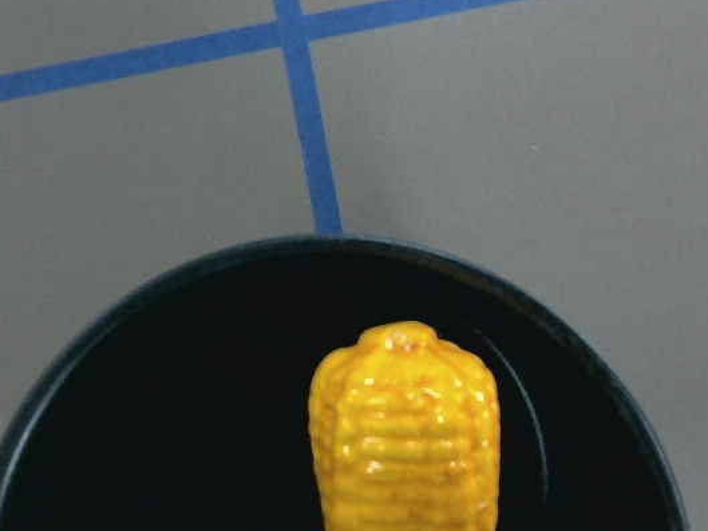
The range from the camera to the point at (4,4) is 23.7 cm.
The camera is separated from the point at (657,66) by 23.3 cm.
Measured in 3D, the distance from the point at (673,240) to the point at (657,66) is 6.6 cm.
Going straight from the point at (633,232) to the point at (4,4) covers 25.5 cm.
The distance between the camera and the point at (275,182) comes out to 23.4 cm.
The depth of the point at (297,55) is 23.5 cm.
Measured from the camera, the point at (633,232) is 23.2 cm away.
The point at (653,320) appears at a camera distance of 23.2 cm.
